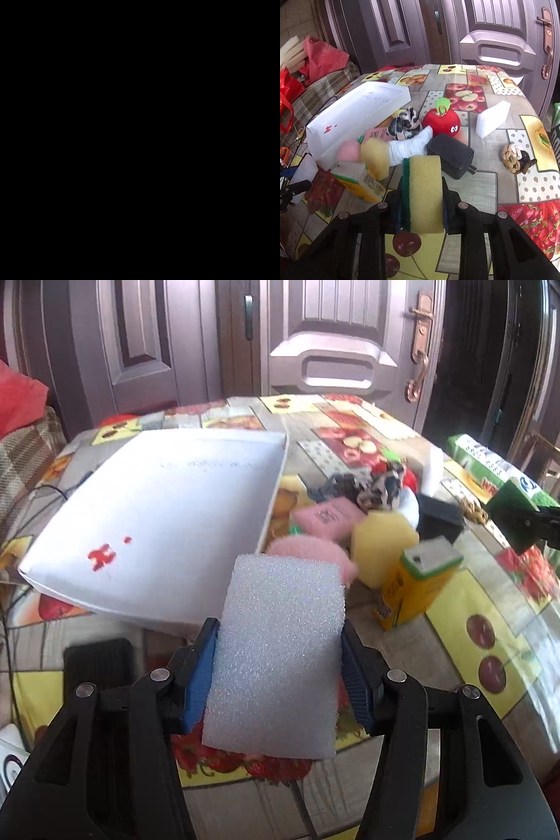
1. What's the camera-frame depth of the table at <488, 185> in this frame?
174mm
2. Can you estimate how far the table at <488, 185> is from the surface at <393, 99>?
282mm
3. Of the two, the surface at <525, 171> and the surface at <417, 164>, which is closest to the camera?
the surface at <417, 164>
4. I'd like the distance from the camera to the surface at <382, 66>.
933mm
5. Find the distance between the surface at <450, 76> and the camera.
469mm
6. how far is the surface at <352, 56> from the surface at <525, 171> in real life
1075mm
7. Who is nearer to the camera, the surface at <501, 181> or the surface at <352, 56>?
the surface at <501, 181>
